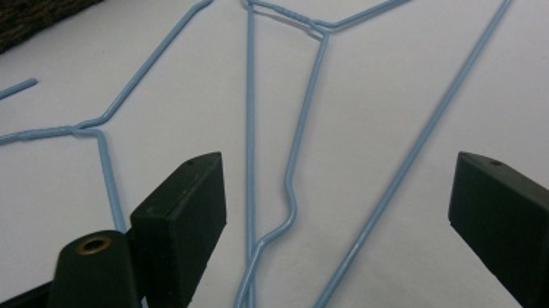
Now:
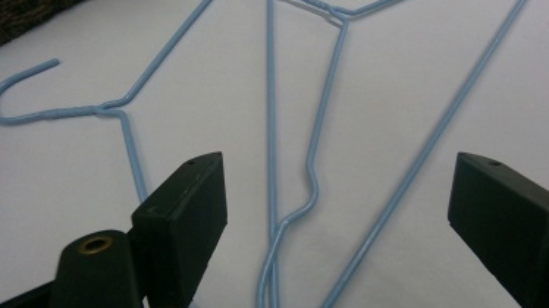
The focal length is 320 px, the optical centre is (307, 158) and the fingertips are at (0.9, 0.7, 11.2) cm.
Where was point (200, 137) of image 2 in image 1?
[178, 155]
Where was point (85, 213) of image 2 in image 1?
[59, 236]
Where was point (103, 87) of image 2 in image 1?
[80, 106]
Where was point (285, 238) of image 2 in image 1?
[262, 258]
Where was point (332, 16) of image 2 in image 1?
[312, 30]
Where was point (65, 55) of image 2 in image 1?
[43, 74]
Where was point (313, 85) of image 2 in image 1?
[293, 100]
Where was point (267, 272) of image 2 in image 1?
[244, 294]
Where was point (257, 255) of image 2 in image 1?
[234, 277]
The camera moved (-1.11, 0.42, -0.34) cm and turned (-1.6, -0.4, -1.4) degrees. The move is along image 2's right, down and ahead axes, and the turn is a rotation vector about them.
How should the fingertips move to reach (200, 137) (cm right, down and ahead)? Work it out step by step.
Same point in image 1: (178, 155)
Lens distortion: small
With the camera's turn undone = (178, 155) rotated by (1.6, 0.4, 1.4) degrees = (181, 143)
Disparity in x = 181 − 200 = -19 px
Pixels from centre = 181 − 307 = -126 px
Depth = (focal length × move right − pixels from centre × move ahead) ÷ disparity = (320 × (-1.11) − (-126) × (-0.34)) ÷ (-19) = (-355.2 − 42.84) ÷ (-19) = -398.04 ÷ (-19) = 20.9 cm
Right of the camera = (x − centre x) × depth ÷ focal length = (200 − 307) × 20.9 ÷ 320 = -7.0 cm
Down from the camera = (y − centre y) × depth ÷ focal length = (137 − 158) × 20.9 ÷ 320 = -1.4 cm
From the fingertips = (right, down, depth) − fingertips = (-7.0, -1.4, 20.9) − (0.9, 0.7, 11.2) = (-7.9, -2.1, 9.7) cm
Between the fingers? no
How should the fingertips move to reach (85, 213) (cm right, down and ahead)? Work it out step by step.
Same point in image 1: (59, 236)
Lens distortion: small
With the camera's turn undone = (59, 236) rotated by (1.6, 0.4, 1.4) degrees = (62, 220)
Disparity in x = 62 − 85 = -23 px
Pixels from centre = 62 − 307 = -245 px
Depth = (focal length × move right − pixels from centre × move ahead) ÷ disparity = (320 × (-1.11) − (-245) × (-0.34)) ÷ (-23) = (-355.2 − 83.3) ÷ (-23) = -438.5 ÷ (-23) = 19.1 cm
Right of the camera = (x − centre x) × depth ÷ focal length = (85 − 307) × 19.1 ÷ 320 = -13.3 cm
Down from the camera = (y − centre y) × depth ÷ focal length = (213 − 158) × 19.1 ÷ 320 = 3.3 cm
From the fingertips = (right, down, depth) − fingertips = (-13.3, 3.3, 19.1) − (0.9, 0.7, 11.2) = (-14.2, 2.6, 7.9) cm
Between the fingers? no
